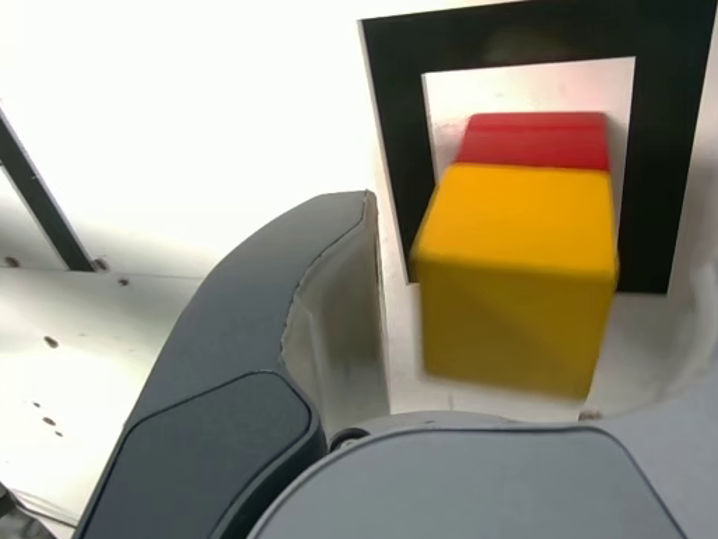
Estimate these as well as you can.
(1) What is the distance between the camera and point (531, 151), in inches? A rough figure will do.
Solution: 6 in
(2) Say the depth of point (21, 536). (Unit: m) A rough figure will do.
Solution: 2.92 m
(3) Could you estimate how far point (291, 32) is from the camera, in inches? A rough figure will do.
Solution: 7 in
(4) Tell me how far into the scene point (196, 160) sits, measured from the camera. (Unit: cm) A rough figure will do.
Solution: 22 cm
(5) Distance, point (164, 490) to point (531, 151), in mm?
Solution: 124 mm
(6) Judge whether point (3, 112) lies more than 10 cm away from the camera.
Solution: Yes
